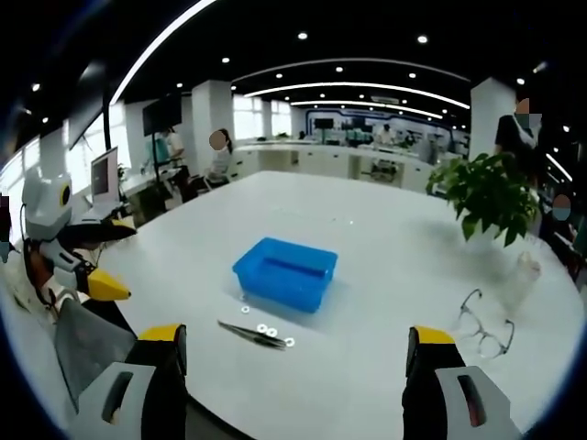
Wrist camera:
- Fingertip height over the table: 15.6 cm
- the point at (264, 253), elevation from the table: 2.3 cm
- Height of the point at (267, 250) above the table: 2.7 cm
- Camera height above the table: 27.3 cm
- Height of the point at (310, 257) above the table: 3.3 cm
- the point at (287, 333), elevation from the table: 0.0 cm
